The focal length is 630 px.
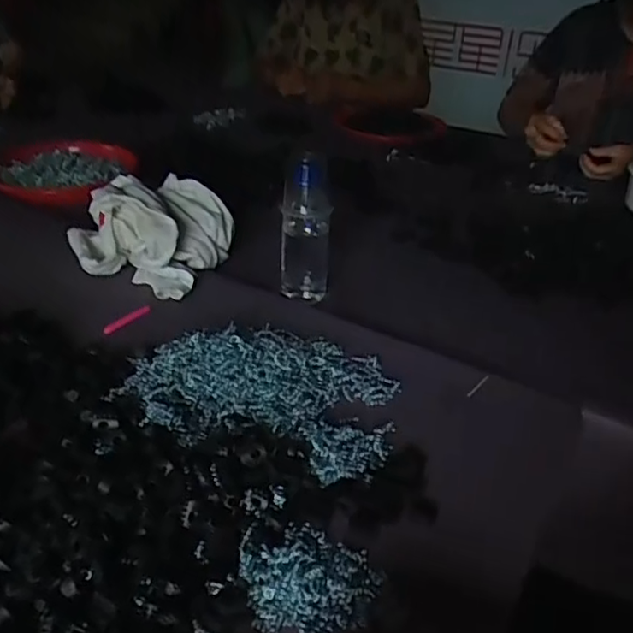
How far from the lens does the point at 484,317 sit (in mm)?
852

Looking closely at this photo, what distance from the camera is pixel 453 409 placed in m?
0.647

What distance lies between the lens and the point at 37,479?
471 millimetres

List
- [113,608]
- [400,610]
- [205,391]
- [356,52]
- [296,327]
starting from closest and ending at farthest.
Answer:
1. [113,608]
2. [400,610]
3. [205,391]
4. [296,327]
5. [356,52]

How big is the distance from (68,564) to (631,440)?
0.527 m

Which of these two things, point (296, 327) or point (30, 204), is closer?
point (296, 327)

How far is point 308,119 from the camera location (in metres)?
1.446

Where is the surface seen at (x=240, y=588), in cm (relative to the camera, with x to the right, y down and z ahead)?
(-5.2, 18.6, 43.0)

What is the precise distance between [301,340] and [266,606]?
0.324m

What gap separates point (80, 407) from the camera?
0.574 m

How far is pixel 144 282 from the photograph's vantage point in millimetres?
790

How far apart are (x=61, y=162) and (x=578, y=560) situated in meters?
1.048

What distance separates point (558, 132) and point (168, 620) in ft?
3.854

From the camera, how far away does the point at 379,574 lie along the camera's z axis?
1.486 feet

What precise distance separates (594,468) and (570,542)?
90mm

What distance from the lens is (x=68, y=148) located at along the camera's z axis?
1.185 meters

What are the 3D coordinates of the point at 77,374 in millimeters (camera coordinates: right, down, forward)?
(-234, 57, 613)

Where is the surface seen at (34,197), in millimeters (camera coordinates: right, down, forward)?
(-449, -190, 997)

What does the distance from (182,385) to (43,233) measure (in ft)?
1.358

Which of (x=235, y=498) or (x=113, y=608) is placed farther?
(x=235, y=498)

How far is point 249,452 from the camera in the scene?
0.507 meters

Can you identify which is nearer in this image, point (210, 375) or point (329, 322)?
point (210, 375)

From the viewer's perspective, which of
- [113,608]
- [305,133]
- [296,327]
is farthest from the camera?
[305,133]
